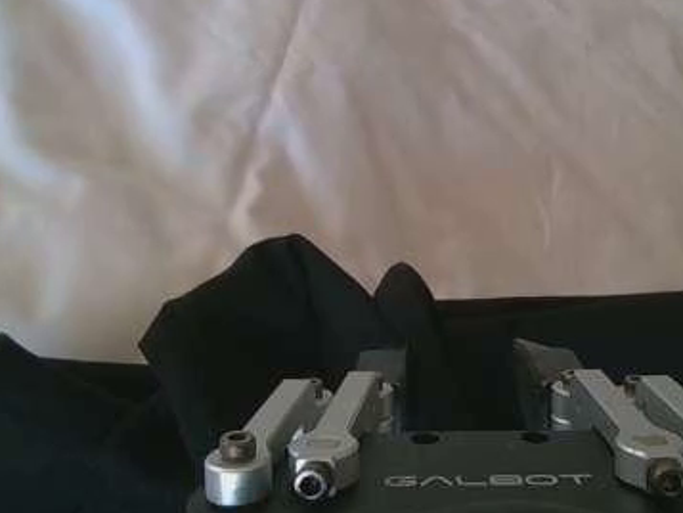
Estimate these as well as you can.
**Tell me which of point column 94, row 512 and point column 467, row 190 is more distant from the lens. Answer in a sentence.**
Ranking point column 94, row 512 and point column 467, row 190 by depth, the farther comes out as point column 467, row 190.

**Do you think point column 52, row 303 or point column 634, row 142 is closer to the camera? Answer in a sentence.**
Comparing point column 52, row 303 with point column 634, row 142, the nearer to the camera is point column 52, row 303.

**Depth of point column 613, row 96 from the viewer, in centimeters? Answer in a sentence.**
From the lens, point column 613, row 96 is about 55.0 centimetres away.

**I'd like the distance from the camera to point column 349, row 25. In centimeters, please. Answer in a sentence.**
The distance from the camera to point column 349, row 25 is 46.2 centimetres.

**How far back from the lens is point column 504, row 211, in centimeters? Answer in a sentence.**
As far as I can tell, point column 504, row 211 is 42.7 centimetres from the camera.

